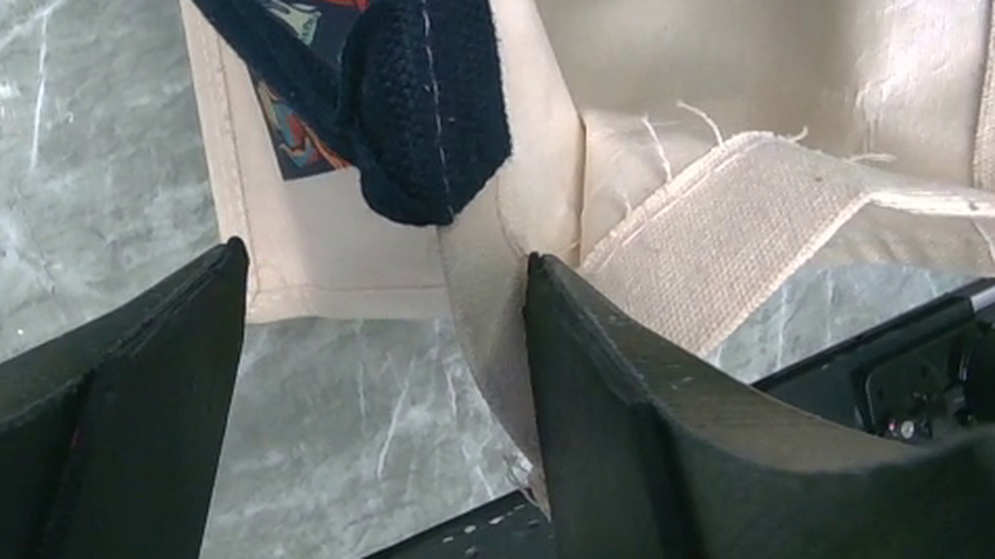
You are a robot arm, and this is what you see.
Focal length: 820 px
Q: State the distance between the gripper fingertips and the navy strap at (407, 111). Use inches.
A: About 1.6 inches
